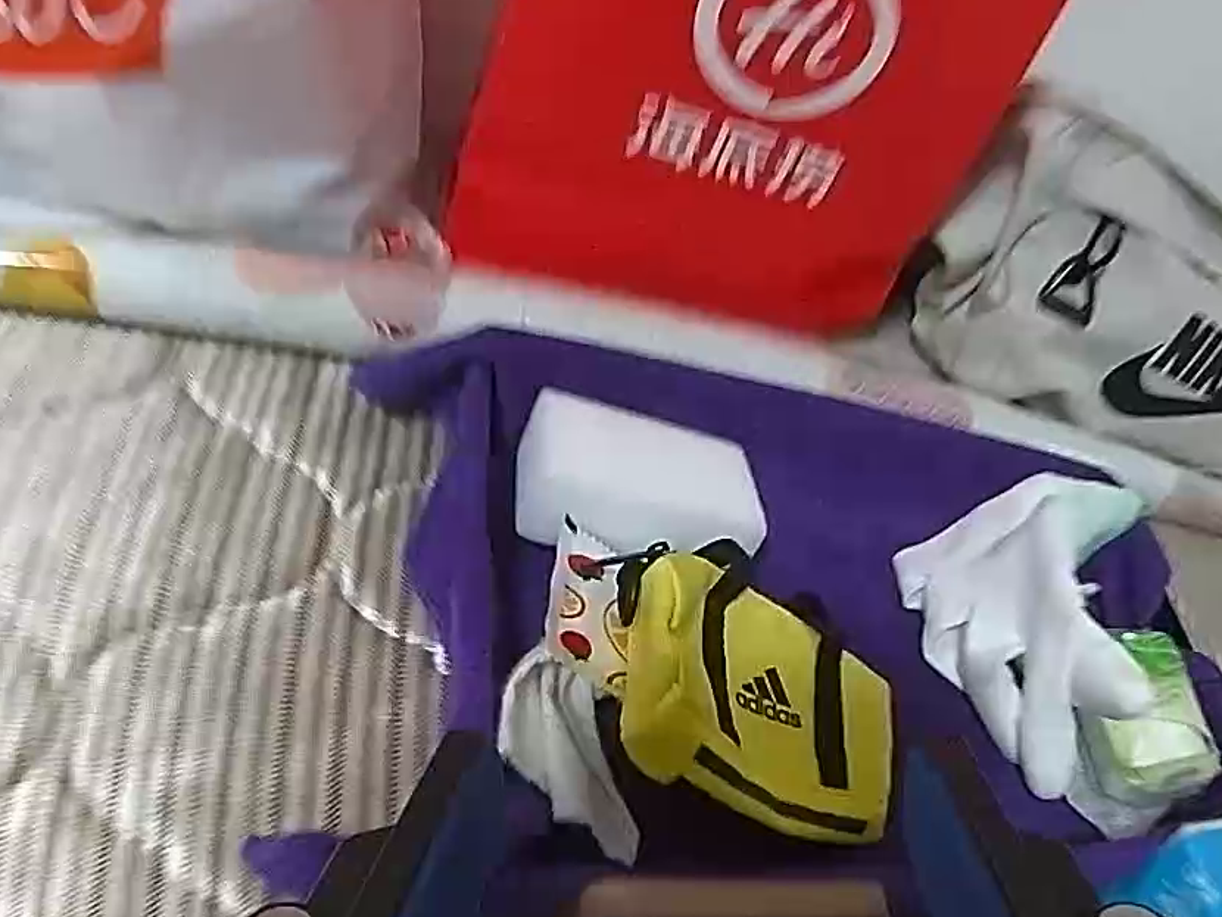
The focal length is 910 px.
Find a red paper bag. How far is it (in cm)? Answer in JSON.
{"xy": [764, 46], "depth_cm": 33.4}
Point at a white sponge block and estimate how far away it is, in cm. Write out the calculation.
Pixel: (639, 458)
Opposite edges: (517, 463), (761, 498)
Apparent size = √((761 - 517)² + (498 - 463)²) = 246 px
Real size ≈ 8.7 cm
Distance from the camera = focal length × real size / apparent size = 910 × 8.7 / 246 = 32.2 cm
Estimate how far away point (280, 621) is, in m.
0.257
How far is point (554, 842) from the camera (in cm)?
21.3
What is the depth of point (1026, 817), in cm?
31.2
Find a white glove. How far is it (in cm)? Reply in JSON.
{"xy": [1000, 605], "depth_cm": 33.2}
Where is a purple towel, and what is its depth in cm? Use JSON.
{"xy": [838, 465], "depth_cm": 38.5}
